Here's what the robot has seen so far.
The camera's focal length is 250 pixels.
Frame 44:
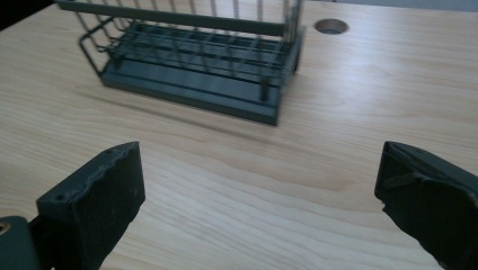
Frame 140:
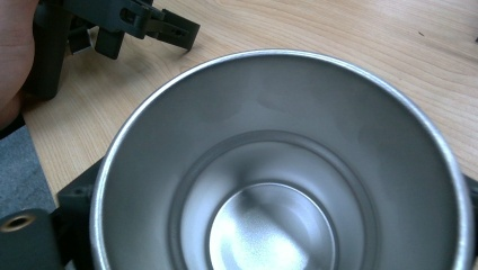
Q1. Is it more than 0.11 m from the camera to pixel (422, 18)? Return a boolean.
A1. true

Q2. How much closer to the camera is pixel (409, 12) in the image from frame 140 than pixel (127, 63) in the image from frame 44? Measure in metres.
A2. 0.087

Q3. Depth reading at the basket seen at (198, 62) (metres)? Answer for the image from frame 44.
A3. 0.291

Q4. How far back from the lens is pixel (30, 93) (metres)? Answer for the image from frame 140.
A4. 0.204

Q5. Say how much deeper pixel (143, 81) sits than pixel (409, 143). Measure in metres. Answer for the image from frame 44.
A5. 0.064

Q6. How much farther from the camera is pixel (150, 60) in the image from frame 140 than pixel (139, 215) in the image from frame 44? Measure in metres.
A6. 0.030

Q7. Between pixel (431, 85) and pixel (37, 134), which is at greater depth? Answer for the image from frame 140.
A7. pixel (37, 134)

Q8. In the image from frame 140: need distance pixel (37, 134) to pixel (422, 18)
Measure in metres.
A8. 0.329

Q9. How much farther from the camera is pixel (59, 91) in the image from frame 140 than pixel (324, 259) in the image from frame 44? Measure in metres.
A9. 0.051

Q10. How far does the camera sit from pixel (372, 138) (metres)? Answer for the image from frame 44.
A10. 0.228

